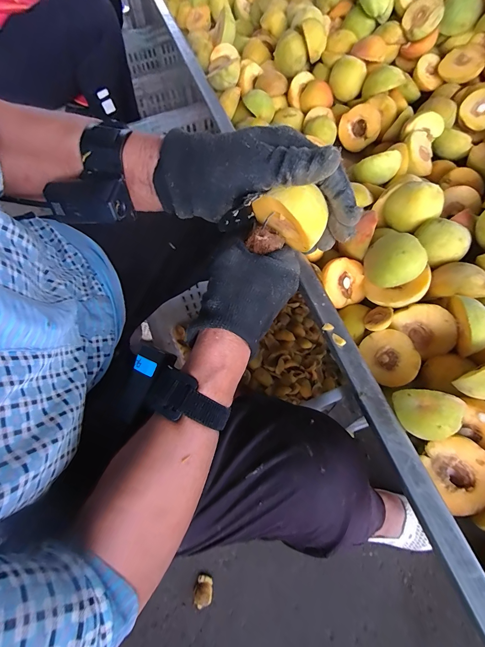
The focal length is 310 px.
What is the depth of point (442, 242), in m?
0.33
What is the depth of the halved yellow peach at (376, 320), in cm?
33.6
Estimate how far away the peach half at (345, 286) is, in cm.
36.7
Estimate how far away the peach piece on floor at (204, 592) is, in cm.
57.8
